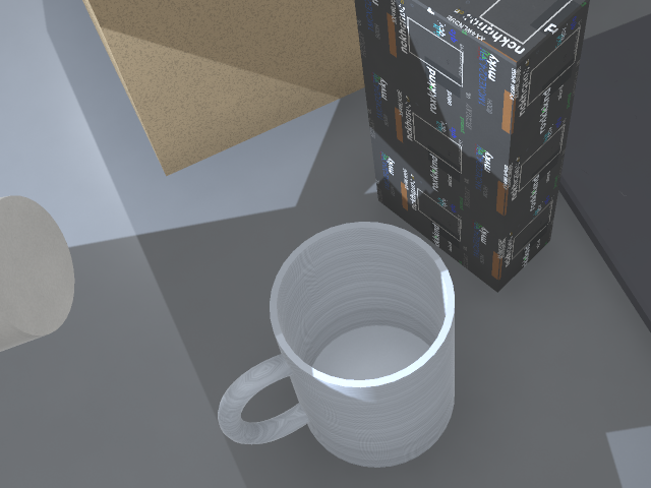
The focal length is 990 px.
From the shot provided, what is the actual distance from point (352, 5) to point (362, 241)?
0.158m

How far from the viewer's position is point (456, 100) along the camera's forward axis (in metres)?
0.406

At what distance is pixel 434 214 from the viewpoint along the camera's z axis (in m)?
0.500

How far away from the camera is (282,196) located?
55.4 cm

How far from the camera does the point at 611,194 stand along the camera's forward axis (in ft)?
1.697

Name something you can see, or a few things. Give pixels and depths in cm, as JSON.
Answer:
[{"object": "mug", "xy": [357, 331], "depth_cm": 50.2}]

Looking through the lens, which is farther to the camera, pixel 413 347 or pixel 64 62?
pixel 64 62

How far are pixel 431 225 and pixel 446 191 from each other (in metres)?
0.043

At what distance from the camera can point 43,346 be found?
0.523 meters

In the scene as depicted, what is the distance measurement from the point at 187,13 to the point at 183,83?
47mm

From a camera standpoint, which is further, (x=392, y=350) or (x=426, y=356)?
(x=392, y=350)

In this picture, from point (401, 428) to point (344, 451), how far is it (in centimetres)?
4.2

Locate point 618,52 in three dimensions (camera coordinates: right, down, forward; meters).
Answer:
(0.165, -0.108, 0.563)

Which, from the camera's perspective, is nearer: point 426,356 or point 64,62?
point 426,356

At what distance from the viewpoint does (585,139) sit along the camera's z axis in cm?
53.6

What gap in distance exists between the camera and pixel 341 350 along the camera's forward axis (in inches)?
19.62

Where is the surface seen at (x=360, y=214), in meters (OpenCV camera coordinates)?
(0.019, -0.016, 0.542)

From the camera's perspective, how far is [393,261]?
1.448 ft
